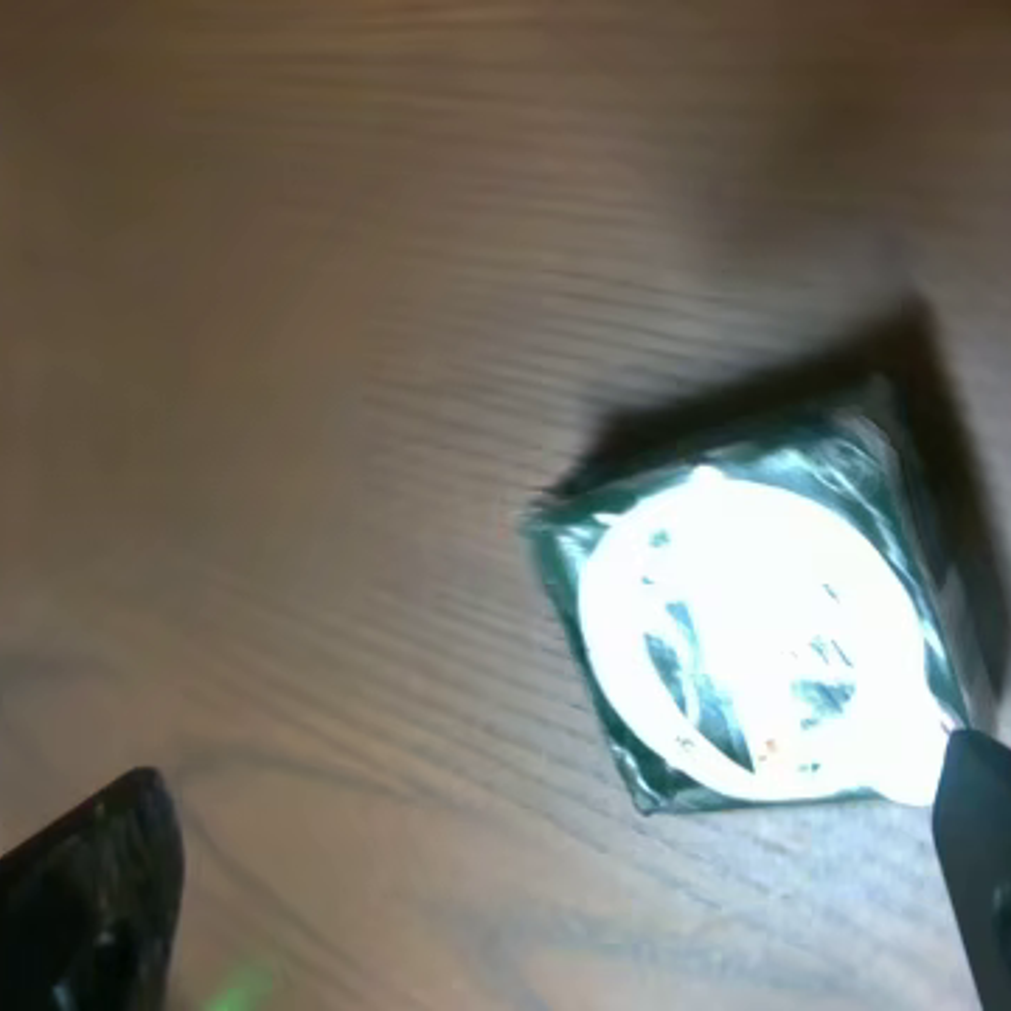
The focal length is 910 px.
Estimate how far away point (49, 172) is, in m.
0.221
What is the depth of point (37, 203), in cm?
22.7
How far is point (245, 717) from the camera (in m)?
0.253
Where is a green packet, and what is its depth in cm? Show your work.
Position in the image: (751, 579)
Edges: (705, 435), (815, 798)
Apparent size = sqrt((815 - 705)**2 + (798 - 435)**2) = 379 px
True size ~ 6.0 cm
Depth = focal length * true size / apparent size = 910 * 6.0 / 379 = 14.4 cm
